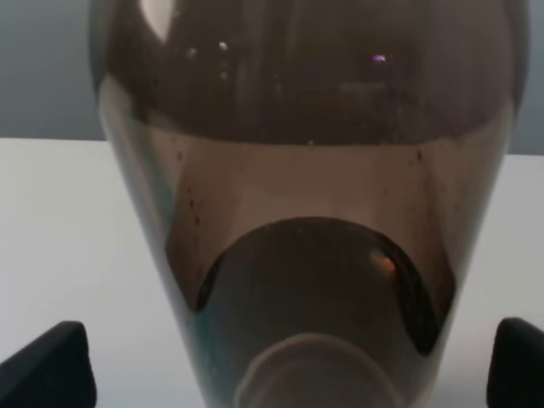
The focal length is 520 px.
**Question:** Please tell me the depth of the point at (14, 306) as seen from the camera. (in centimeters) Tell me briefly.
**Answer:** Seen from the camera, the point at (14, 306) lies at a depth of 24.4 cm.

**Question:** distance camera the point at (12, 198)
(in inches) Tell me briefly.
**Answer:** The range from the camera to the point at (12, 198) is 11.8 in.

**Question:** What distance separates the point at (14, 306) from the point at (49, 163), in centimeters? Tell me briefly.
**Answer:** The point at (14, 306) and the point at (49, 163) are 10.7 cm apart.

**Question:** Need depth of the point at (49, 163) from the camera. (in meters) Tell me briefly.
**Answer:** The point at (49, 163) sits 0.320 m from the camera.

